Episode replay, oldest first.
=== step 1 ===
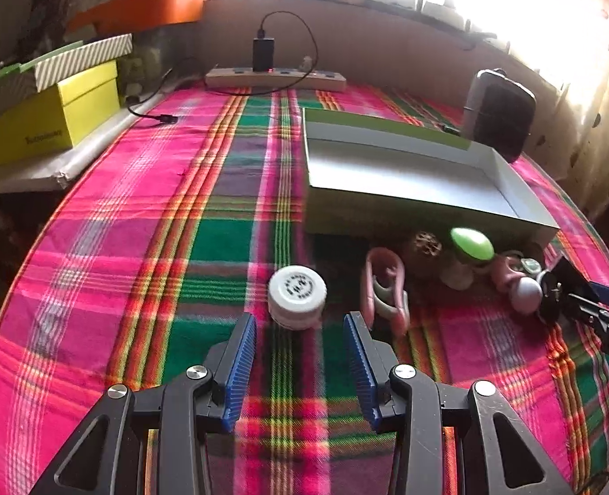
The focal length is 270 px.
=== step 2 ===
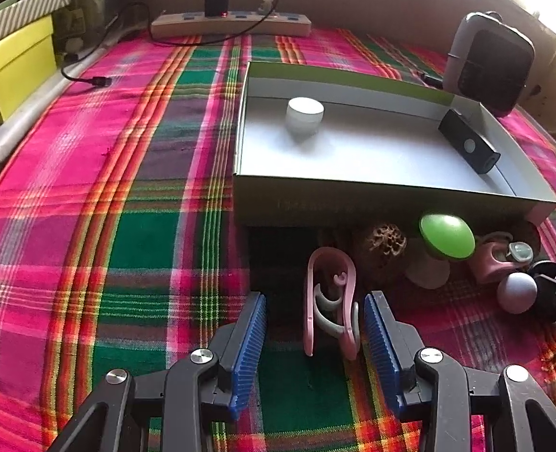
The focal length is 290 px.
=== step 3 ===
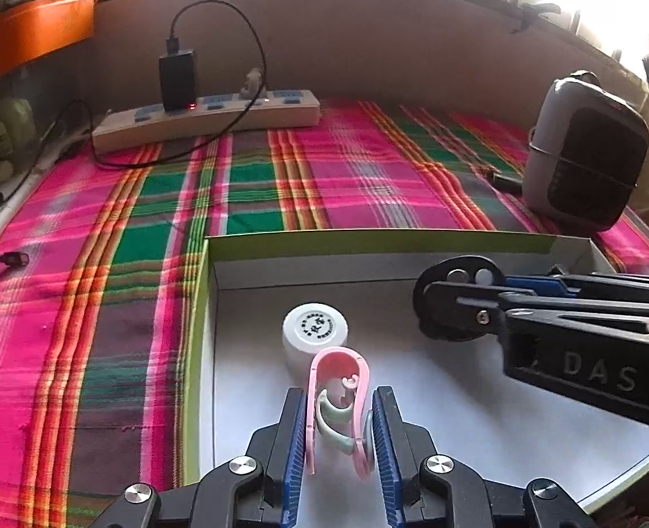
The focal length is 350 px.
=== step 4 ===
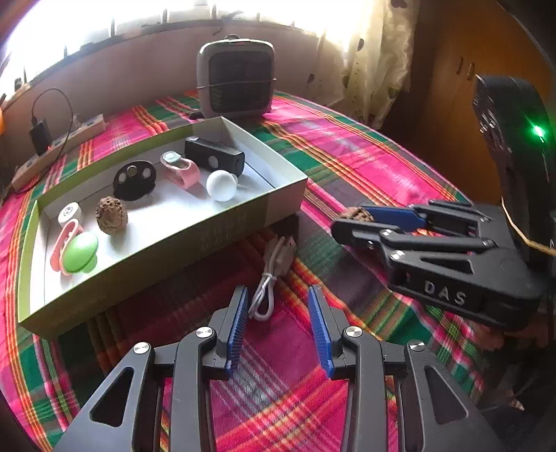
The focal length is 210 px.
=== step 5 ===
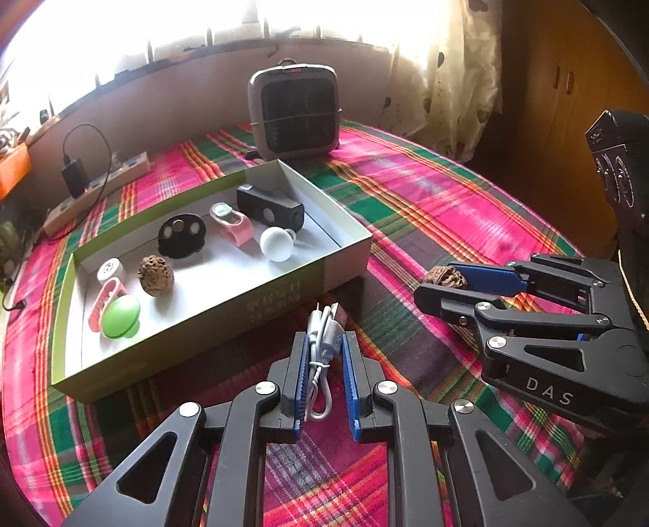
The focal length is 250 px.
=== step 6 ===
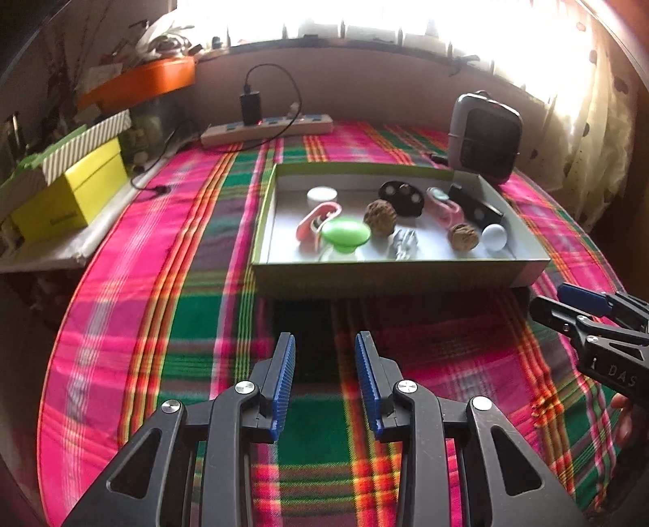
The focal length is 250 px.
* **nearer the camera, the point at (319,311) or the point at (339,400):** point at (339,400)
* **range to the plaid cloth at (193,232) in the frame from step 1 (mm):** 169
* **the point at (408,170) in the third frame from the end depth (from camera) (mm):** 271
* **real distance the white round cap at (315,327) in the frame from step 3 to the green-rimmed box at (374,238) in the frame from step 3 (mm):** 56
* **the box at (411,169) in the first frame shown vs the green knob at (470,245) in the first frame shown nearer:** green knob
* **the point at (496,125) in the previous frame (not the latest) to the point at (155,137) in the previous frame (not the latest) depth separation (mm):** 229
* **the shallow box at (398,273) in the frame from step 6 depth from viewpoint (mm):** 150
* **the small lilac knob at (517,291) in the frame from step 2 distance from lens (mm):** 121
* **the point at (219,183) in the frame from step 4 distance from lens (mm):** 162
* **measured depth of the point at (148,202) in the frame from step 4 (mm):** 166
